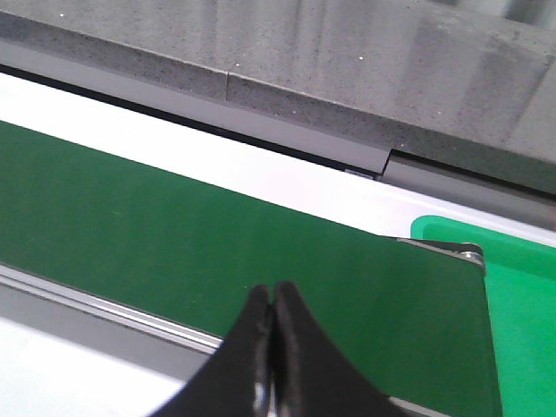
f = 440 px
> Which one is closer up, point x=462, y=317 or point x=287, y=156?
Point x=462, y=317.
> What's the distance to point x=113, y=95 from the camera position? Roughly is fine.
24 inches.
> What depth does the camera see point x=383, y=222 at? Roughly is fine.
21 inches.
